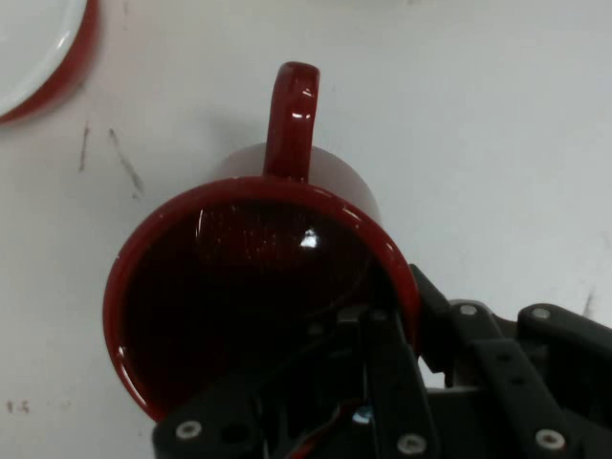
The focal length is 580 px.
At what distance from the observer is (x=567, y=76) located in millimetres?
321

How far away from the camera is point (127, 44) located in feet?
1.139

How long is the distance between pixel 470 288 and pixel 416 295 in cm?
16.7

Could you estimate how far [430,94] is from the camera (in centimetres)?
32.5

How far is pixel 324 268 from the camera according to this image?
23.4 centimetres

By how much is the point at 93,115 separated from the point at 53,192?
53 mm

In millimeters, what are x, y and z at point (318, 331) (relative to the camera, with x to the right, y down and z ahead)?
(3, 26, 148)

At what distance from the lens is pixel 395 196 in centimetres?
32.5

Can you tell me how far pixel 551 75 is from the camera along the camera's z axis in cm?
32.1

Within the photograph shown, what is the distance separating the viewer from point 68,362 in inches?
13.95

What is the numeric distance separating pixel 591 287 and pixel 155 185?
0.827 feet

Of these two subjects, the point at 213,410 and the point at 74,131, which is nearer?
the point at 213,410

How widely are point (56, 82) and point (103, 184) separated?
66 mm

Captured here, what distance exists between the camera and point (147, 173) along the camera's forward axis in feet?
1.121

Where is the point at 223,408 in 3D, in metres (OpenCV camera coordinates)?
(-0.016, 0.036, 0.115)

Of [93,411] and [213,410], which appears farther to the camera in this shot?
[93,411]

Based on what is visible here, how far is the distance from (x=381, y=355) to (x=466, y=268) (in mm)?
209

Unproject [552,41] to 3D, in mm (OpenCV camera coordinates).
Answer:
(135, -103, 322)

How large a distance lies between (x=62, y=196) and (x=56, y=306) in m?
0.067

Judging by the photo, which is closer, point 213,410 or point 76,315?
point 213,410

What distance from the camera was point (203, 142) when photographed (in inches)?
13.27
